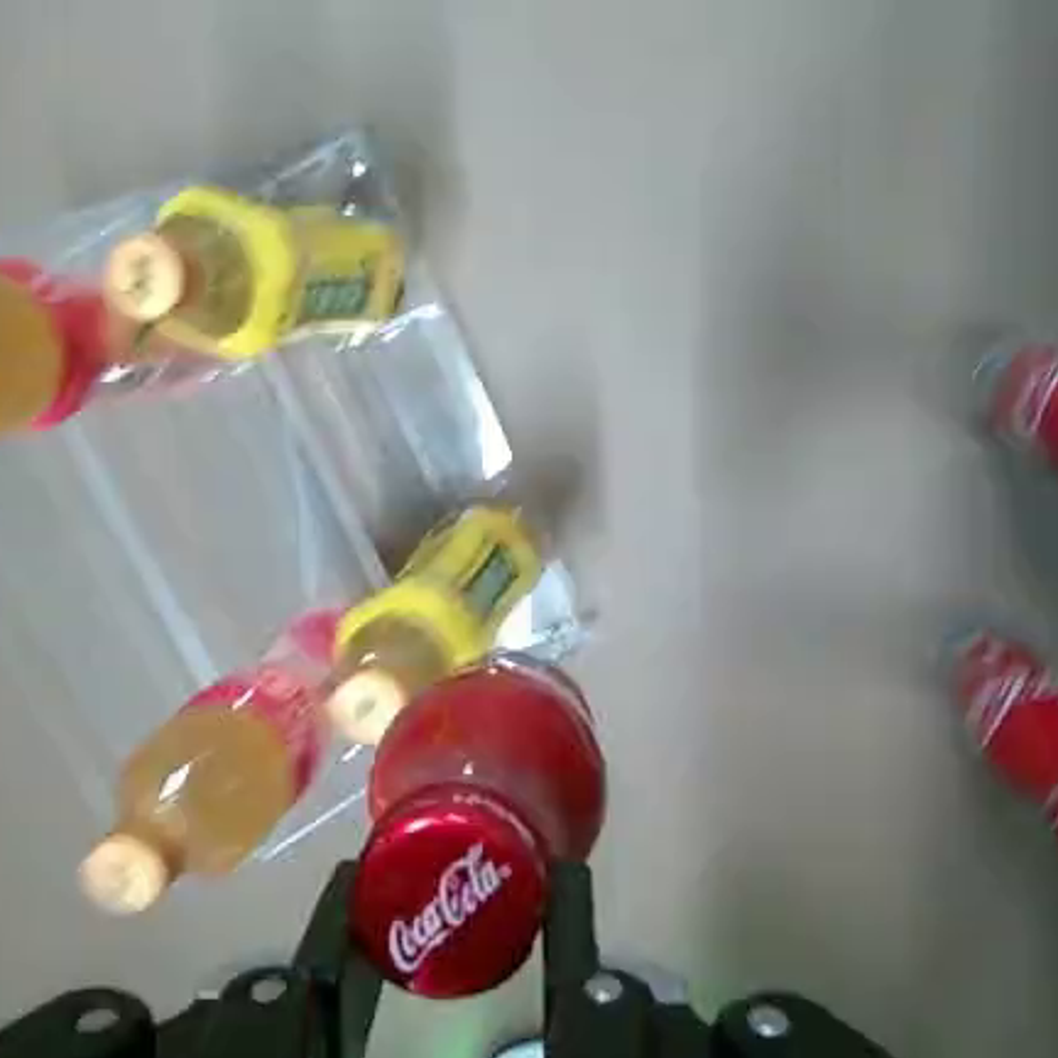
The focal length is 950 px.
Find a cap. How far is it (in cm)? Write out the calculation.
Location: (449, 882)
Opposite edges: (449, 787), (449, 995)
Span in the image = 995 - 787 = 208 px
Physical span: about 2.9 cm
Depth = focal length * physical span / span in the image = 950 * 2.9 / 208 = 13.2 cm
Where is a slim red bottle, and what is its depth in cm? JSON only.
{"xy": [1037, 733], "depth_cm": 42.5}
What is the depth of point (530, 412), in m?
0.548
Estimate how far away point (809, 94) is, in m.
0.465
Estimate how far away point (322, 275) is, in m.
0.423
